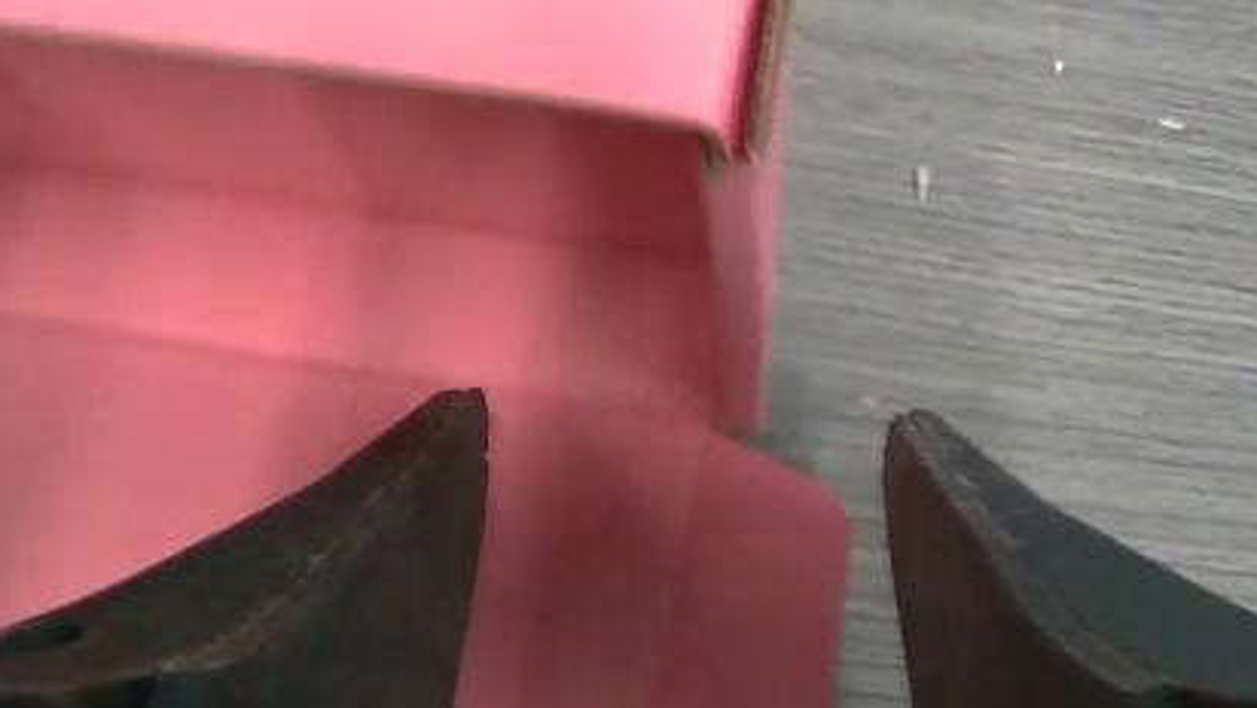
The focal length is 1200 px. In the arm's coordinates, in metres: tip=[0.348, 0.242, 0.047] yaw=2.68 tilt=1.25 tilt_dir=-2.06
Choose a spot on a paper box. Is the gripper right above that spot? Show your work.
Paper box: at (126, 13)
Going straight down, the gripper lands at: (670, 482)
Offset right in the image ~ -0.051 m
Offset up in the image ~ 0.019 m
Image right, in the arm's axes = (cos(yaw), sin(yaw)) = (cos(2.68), sin(2.68)) = (-0.895, 0.445)
Image up, in the arm's axes = (-sin(yaw), cos(yaw)) = (-0.445, -0.895)
Move = offset right * image right + offset up * image up = -0.051 * (-0.895, 0.445) + 0.019 * (-0.445, -0.895) = (0.037, -0.040) m
Goal = tip + move = (0.348, 0.242) + (0.037, -0.040) = (0.385, 0.202) m
Distance to move = sqrt(0.037**2 + (-0.040)**2) = 0.054 m
Lined up (within 0.02 m)? 0.054 >= 0.02, so no
